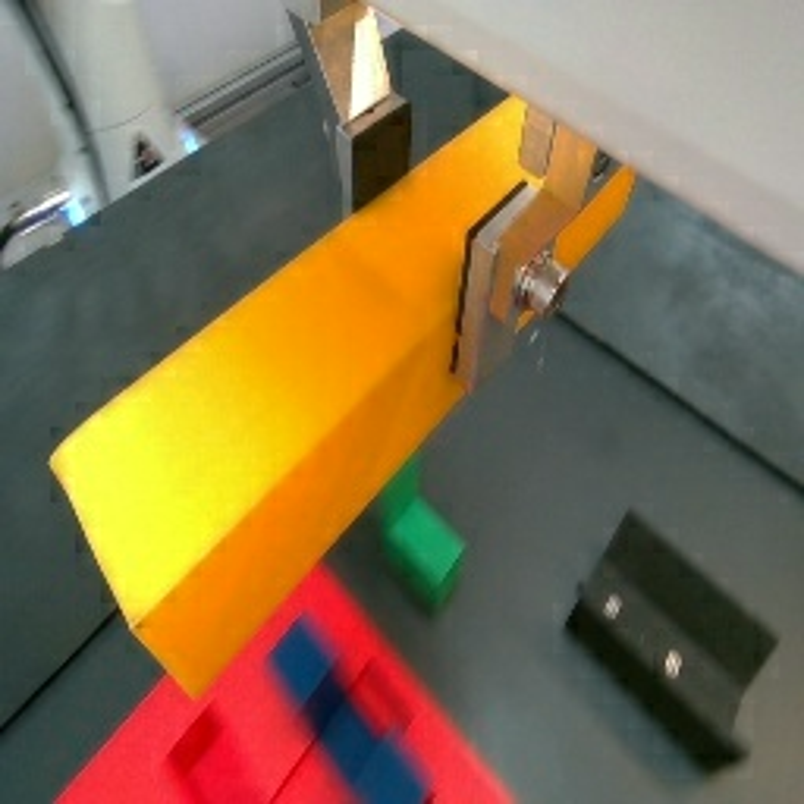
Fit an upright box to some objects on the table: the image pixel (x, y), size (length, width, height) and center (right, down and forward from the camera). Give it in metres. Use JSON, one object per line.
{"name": "green block", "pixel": [419, 544], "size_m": [0.055, 0.038, 0.046], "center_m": [0.019, 0.098, 0.399]}
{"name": "black metal bracket", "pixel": [664, 629], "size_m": [0.119, 0.090, 0.048], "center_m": [0.200, 0.131, 0.371]}

